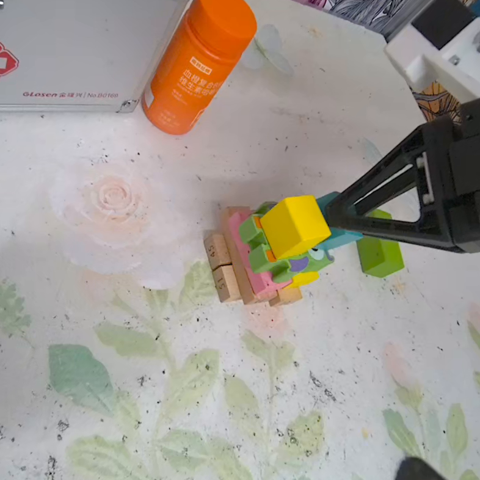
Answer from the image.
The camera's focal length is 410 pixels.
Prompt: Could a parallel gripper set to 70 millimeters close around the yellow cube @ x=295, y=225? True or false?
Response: true

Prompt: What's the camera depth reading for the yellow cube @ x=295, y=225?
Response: approximately 271 millimeters

